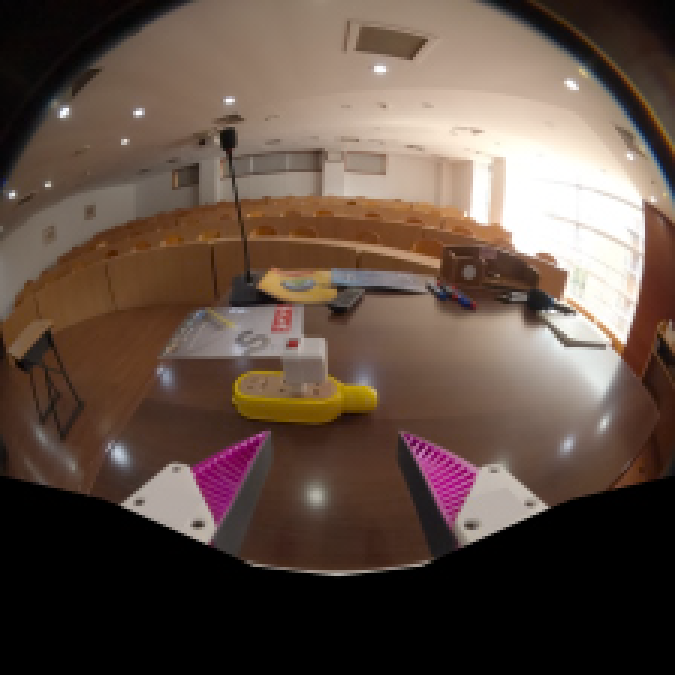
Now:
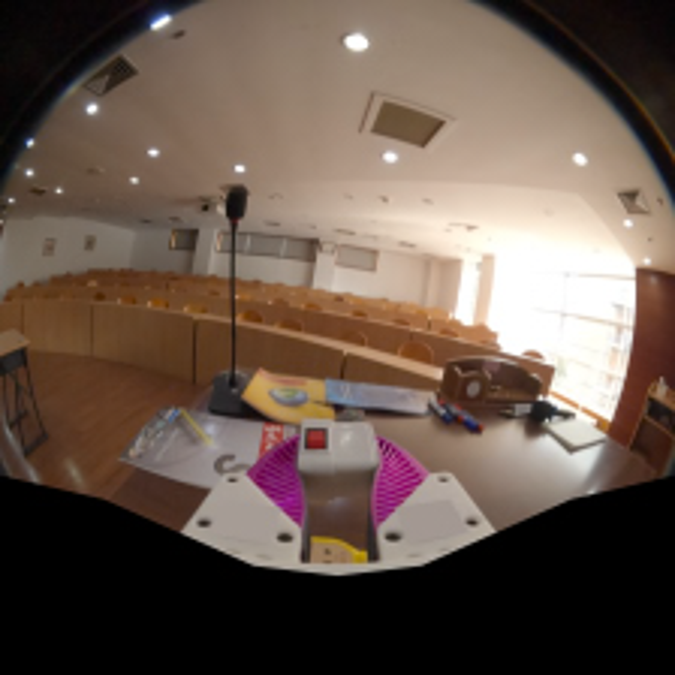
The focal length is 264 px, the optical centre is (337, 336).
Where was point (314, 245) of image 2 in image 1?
[320, 155]
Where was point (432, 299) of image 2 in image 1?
[446, 199]
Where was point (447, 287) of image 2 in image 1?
[461, 187]
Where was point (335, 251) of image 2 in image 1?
[342, 158]
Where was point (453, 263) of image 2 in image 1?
[464, 164]
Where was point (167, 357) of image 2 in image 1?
[188, 286]
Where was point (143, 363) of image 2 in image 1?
[165, 298]
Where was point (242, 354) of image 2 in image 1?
[258, 261]
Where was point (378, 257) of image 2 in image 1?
[386, 160]
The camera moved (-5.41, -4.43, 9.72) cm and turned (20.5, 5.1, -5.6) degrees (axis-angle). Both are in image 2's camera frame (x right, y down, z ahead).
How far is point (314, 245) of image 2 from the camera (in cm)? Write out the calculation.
Same point in image 1: (320, 155)
Lens distortion: too large to triangulate
Depth: about 718.9 cm
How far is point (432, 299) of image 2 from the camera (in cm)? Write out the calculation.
Same point in image 1: (446, 199)
Lens distortion: too large to triangulate
Depth: about 745.5 cm
